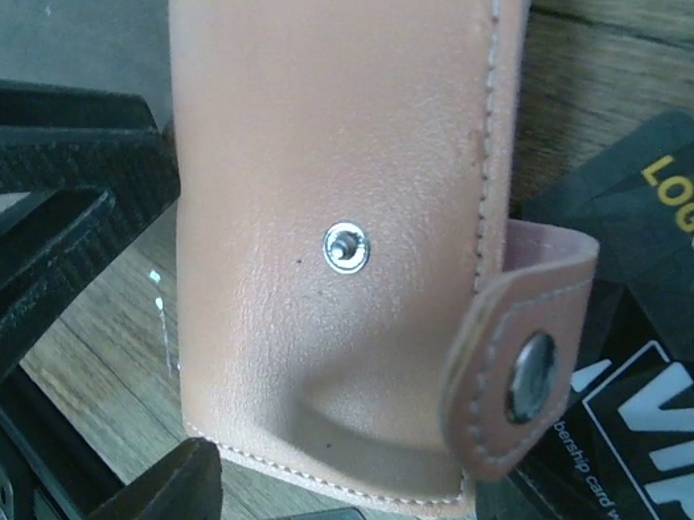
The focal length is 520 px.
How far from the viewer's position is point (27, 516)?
0.809ft

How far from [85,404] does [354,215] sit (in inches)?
6.48

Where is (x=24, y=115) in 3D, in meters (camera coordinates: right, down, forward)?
(-0.076, -0.034, 0.121)

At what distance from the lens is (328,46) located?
82mm

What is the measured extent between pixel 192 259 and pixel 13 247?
59 mm

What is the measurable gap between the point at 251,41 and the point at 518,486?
0.09m

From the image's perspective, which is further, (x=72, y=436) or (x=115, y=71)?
(x=72, y=436)

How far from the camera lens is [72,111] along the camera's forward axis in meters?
0.12

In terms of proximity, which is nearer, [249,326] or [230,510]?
[249,326]

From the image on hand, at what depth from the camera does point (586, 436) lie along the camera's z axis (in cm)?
8.4

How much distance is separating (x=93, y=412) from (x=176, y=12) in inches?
6.11

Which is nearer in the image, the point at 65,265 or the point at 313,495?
the point at 65,265

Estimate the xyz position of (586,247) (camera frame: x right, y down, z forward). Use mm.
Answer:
(33, -2, 72)

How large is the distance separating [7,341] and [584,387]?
0.11 meters

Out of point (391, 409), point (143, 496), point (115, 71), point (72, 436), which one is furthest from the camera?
point (72, 436)

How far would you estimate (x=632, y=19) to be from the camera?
0.07 metres

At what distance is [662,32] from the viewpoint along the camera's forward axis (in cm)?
7.1

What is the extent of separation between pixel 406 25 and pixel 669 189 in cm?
4.4

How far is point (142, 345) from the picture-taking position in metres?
0.16

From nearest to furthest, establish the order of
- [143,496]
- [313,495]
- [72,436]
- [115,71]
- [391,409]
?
[143,496] → [391,409] → [313,495] → [115,71] → [72,436]

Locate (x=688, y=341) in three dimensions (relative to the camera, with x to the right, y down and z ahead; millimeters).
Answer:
(49, 12, 74)

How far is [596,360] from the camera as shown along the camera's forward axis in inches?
3.22

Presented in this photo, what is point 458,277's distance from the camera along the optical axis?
77 millimetres
